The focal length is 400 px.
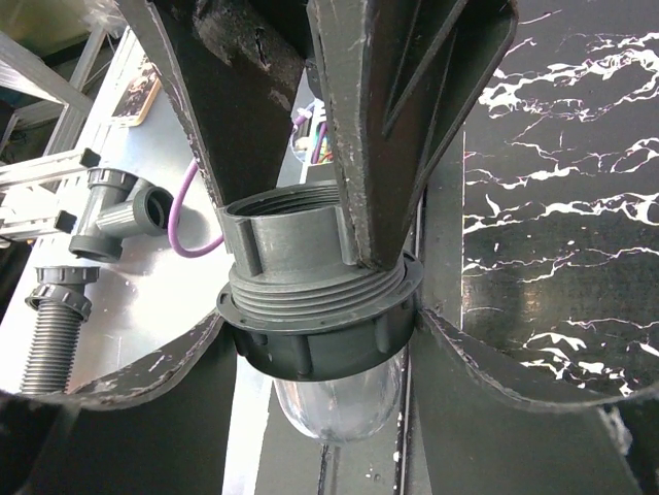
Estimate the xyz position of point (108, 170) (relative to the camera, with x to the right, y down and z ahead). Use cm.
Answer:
(-28.0, -10.1, 49.7)

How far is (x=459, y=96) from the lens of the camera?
11.3 centimetres

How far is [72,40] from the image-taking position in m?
2.38

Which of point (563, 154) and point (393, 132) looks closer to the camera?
point (393, 132)

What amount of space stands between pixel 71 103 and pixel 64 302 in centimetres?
190.0

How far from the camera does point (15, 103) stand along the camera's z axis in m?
2.47

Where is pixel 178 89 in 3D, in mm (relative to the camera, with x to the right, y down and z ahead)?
(-47, -49, 121)

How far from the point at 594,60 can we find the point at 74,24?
282.8 centimetres

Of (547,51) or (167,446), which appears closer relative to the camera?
(167,446)

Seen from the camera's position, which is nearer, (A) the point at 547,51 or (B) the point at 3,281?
(A) the point at 547,51

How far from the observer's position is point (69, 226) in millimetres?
572

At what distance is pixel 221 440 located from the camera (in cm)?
11.5

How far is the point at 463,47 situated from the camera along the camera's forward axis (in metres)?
0.11

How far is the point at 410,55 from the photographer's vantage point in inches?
3.72

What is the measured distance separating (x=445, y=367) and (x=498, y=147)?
1.032 feet

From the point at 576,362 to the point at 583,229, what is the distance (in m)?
0.10

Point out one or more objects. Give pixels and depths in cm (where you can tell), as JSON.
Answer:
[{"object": "clear dome", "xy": [340, 407]}, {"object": "dark ribbed collar", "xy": [314, 345], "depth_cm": 11.3}, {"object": "corrugated hose", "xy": [51, 330], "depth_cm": 46.5}, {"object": "grey T-fitting", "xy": [113, 211], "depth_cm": 47.2}]

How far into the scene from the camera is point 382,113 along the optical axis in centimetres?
9.2
